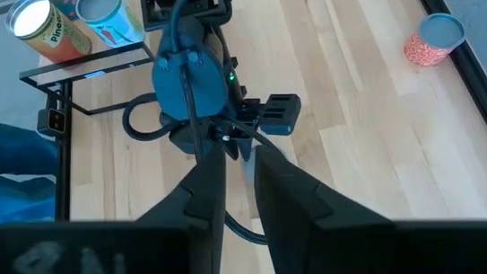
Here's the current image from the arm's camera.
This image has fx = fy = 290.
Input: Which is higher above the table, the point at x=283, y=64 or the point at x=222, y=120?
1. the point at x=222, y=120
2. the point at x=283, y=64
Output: 1
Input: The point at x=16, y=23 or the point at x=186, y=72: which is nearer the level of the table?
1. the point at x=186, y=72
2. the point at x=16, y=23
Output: 2
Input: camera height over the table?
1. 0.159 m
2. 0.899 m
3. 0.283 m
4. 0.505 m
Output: 4
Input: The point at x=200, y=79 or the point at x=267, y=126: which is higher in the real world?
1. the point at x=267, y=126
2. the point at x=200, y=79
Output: 2
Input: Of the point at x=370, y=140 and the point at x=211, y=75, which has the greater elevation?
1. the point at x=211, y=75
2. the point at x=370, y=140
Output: 1
